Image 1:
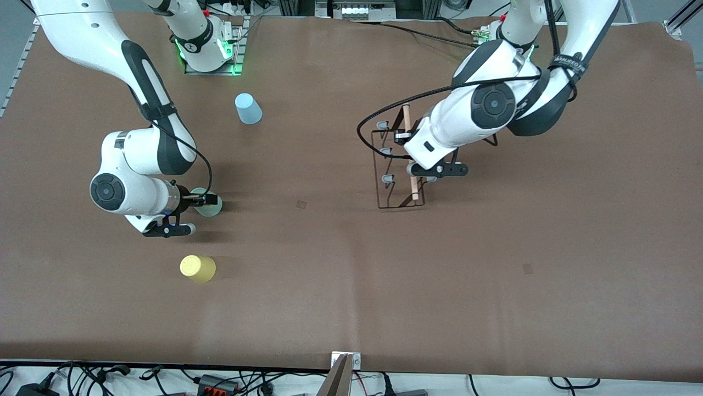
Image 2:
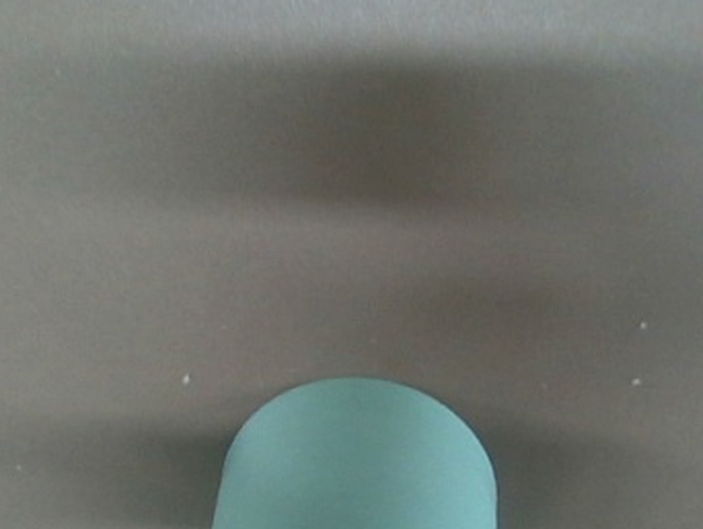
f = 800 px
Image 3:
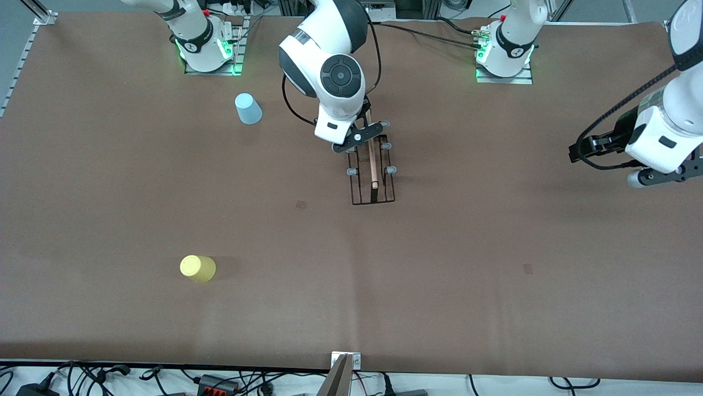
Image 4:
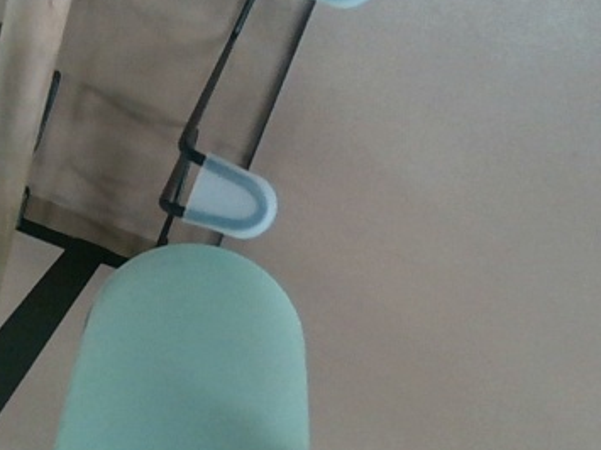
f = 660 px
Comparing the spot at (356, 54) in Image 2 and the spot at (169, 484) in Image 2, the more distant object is the spot at (169, 484) in Image 2.
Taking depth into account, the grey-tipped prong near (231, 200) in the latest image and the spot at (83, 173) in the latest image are 18.2 cm apart.
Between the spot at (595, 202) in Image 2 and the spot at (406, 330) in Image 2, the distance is 5.5 cm.
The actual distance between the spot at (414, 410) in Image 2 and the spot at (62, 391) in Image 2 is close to 9.5 cm.
